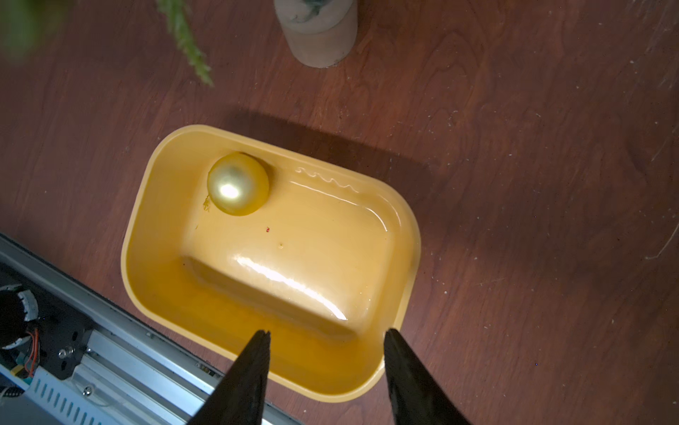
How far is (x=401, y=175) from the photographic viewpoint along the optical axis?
24.2 centimetres

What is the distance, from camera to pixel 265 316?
0.250 metres

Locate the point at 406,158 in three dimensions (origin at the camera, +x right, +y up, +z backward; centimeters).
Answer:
(8.0, 4.7, -24.2)

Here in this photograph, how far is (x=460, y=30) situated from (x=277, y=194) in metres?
0.245

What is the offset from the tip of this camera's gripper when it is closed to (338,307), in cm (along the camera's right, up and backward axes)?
(1.0, -4.3, -14.9)

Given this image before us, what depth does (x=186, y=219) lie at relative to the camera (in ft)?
0.868

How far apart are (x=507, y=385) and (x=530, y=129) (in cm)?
22.3

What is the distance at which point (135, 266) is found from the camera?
22.0 centimetres

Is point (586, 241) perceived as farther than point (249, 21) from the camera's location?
No

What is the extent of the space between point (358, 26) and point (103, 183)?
353mm

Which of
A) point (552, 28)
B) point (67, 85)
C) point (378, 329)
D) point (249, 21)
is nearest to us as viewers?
point (378, 329)

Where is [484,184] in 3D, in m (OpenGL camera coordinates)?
(0.152, 0.022, -0.230)

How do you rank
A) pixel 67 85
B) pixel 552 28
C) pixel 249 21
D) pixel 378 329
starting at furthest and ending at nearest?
pixel 67 85
pixel 249 21
pixel 552 28
pixel 378 329

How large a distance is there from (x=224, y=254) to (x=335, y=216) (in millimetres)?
130

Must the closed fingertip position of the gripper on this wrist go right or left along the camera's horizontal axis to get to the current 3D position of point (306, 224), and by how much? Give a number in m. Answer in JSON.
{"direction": "left", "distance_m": 0.023}

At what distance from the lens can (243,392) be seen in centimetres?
6.7

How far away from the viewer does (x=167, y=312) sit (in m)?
0.212

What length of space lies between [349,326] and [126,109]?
35.9 centimetres

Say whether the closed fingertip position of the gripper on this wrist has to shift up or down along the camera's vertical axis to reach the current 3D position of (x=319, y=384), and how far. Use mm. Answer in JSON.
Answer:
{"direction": "down", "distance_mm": 81}

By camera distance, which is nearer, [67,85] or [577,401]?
[577,401]

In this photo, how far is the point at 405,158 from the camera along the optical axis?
9.53 inches

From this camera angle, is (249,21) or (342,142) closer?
(342,142)

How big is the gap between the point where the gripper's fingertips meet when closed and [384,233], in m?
0.158

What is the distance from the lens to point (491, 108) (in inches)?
9.13

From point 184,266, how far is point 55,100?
283 mm

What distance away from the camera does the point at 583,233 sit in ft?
0.706

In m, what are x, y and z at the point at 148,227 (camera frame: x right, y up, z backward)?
(-0.171, -0.016, -0.227)
